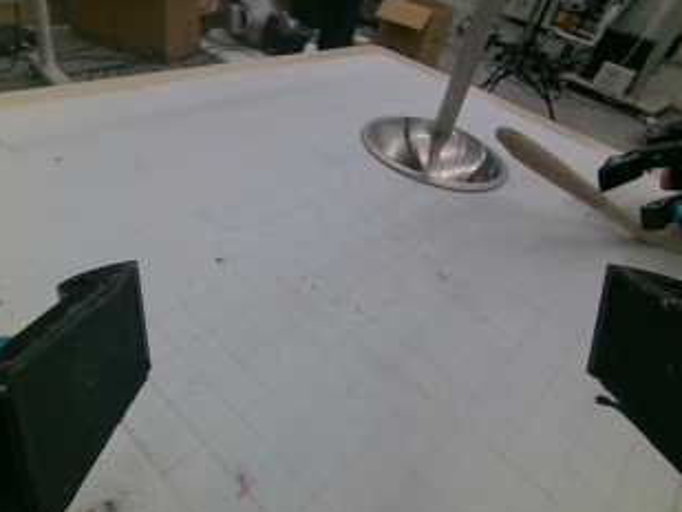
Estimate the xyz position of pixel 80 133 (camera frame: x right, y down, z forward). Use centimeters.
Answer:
(-20.6, -9.7, 36.8)

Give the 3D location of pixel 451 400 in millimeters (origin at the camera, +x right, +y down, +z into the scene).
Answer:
(56, 74, 246)

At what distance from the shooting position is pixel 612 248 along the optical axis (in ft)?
1.351

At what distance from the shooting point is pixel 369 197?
0.388 m

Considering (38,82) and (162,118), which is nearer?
(162,118)

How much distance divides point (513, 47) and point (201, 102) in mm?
3275

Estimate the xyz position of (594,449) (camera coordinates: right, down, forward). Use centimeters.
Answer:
(12.7, 9.7, 24.4)

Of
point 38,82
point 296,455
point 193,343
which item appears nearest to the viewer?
point 296,455

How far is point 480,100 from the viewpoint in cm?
66.3

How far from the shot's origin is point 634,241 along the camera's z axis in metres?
0.431

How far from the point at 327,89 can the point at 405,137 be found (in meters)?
0.138

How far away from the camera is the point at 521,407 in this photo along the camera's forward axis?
0.254 meters

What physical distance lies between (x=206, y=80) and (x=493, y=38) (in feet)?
11.263

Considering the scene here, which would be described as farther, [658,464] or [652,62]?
[652,62]

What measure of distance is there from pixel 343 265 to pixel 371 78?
0.398 meters

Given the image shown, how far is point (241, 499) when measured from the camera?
0.185 meters

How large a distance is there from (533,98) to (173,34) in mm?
2084

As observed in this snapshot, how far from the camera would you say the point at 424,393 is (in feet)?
0.810

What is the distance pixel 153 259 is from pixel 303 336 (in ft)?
0.333

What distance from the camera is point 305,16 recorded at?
2.868m

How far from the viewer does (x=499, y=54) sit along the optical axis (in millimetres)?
3398

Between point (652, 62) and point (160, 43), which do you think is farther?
point (652, 62)

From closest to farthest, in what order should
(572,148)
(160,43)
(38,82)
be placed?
(572,148), (38,82), (160,43)
